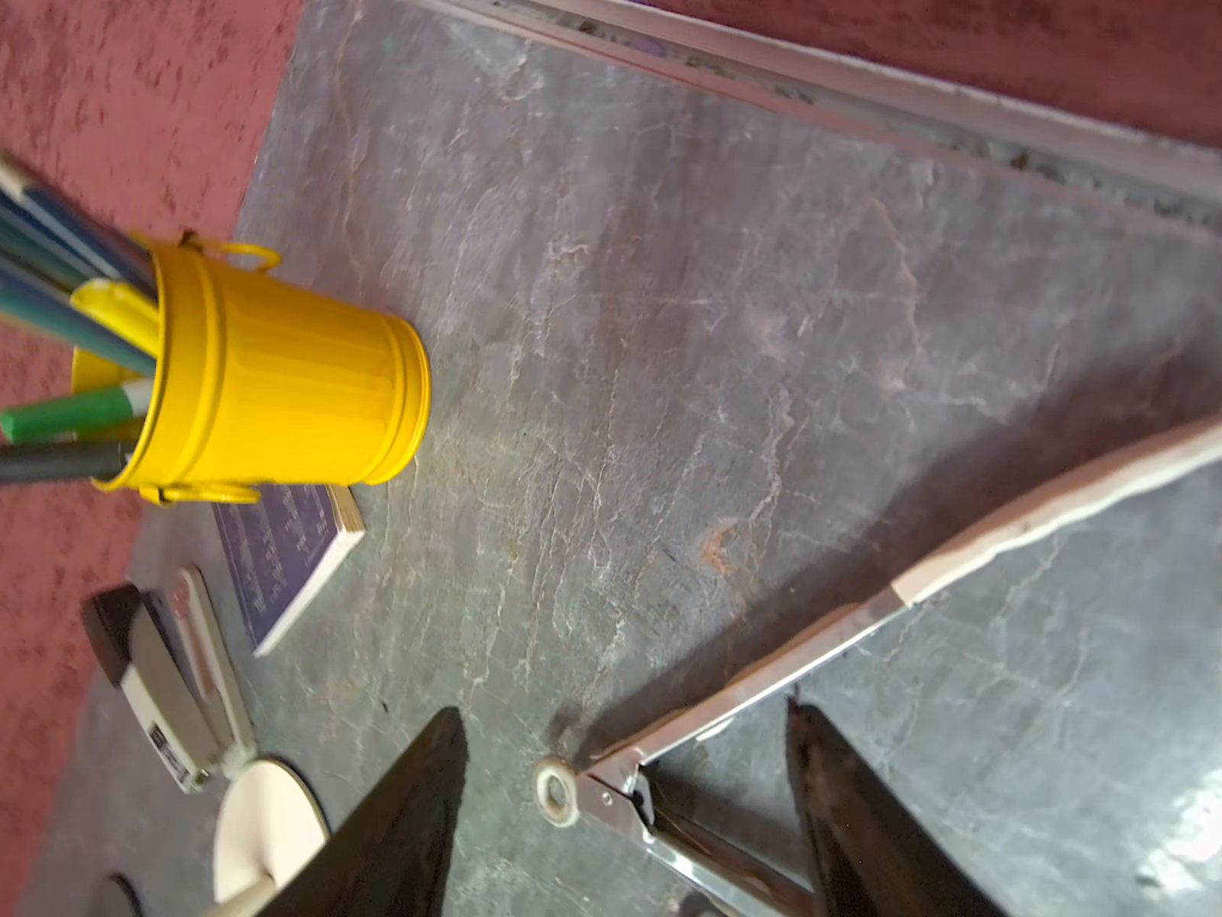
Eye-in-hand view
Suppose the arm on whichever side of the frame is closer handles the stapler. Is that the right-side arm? no
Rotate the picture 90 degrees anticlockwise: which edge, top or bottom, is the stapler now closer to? bottom
